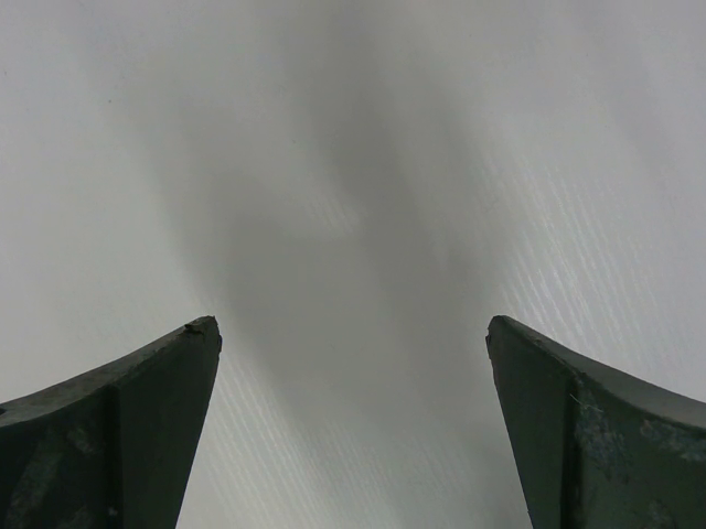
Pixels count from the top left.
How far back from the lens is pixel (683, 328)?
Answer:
22.9 cm.
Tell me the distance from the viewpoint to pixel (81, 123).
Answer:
23.9 cm.
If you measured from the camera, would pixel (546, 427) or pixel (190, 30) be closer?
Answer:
Pixel (546, 427).
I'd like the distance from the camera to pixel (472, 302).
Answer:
23.5 cm.
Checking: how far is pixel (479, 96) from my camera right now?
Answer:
22.5 cm.
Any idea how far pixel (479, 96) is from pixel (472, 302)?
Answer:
9.9 cm.
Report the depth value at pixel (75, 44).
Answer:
23.5 cm.
